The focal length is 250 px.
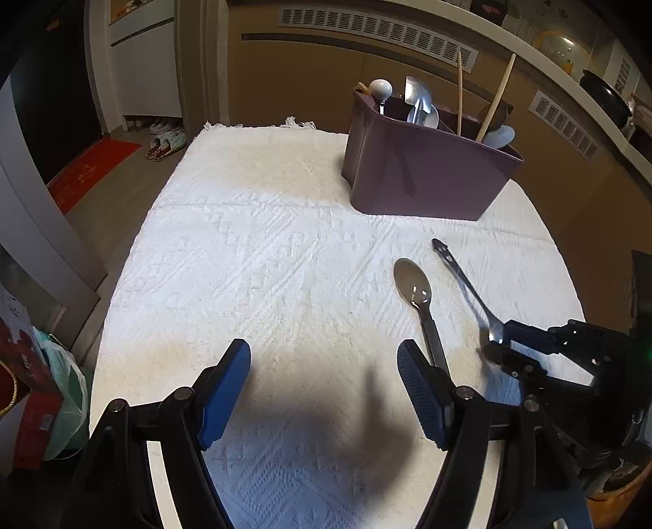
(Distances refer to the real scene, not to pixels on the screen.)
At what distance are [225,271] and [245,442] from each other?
0.421ft

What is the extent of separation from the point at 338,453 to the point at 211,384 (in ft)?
0.336

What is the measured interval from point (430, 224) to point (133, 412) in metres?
0.287

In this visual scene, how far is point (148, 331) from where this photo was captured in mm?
152

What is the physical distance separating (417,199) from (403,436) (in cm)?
21.2

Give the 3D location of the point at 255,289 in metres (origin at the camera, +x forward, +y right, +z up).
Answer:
(0.184, -0.052, -0.010)

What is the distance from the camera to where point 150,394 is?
129 mm

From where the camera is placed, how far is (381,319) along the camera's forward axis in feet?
0.612

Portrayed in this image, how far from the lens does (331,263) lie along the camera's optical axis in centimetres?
20.7

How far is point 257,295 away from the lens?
0.183 metres

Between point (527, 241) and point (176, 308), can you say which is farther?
point (527, 241)

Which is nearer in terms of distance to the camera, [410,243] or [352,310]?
[352,310]

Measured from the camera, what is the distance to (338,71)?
0.569 meters

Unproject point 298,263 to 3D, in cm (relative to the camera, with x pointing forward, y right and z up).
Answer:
(20.2, -2.1, 1.1)

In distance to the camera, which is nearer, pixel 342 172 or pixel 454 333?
pixel 454 333

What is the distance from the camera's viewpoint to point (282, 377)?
0.507 ft

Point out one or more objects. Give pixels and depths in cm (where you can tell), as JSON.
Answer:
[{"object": "red bag", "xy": [16, 366]}, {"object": "caddy", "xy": [424, 178], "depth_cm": 20.8}, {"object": "red floor mat", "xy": [90, 170]}, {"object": "metal scoop", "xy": [418, 97], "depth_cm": 19.6}]

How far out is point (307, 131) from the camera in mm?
323
